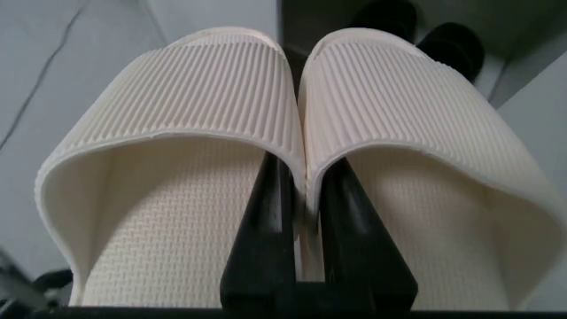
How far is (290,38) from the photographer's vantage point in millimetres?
517

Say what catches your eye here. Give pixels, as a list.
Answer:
- white slippers (213, 115)

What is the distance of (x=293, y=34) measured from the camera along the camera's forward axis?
520 millimetres

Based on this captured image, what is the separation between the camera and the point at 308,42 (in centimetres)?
52.2

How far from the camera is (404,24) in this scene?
0.502 m
